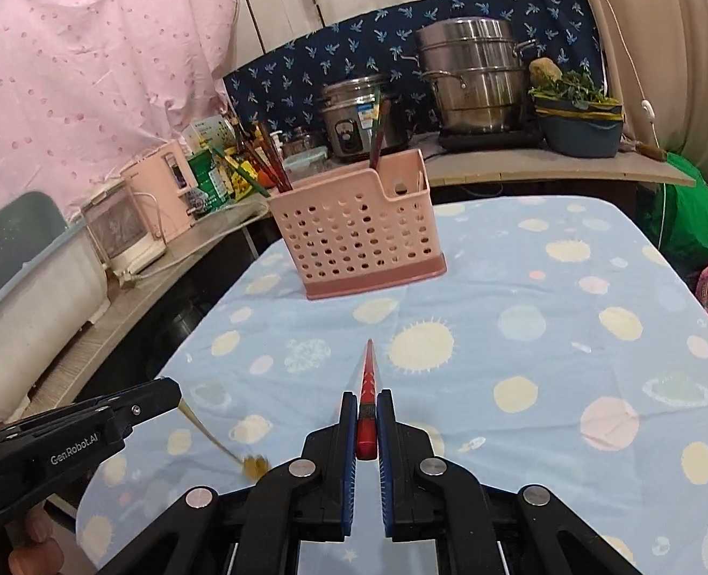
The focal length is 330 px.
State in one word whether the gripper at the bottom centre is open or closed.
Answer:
Closed
Tell me if the spot at pixel [141, 297] is nearer to the camera than 1000 mm.
Answer:
yep
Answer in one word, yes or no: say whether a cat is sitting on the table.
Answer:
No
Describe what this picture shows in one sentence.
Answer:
A black gripper holds a slim red object over a table with a patterned light blue cloth and a pink perforated basket, with pots and other kitchen items on the counter behind.
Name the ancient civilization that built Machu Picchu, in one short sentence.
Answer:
The Inca built Machu Picchu.
What's the depth of the plant tub at [579, 121] in this frame? No need to be exact.
Answer:
539 mm
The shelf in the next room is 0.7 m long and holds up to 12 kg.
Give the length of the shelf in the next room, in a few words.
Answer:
0.7 m
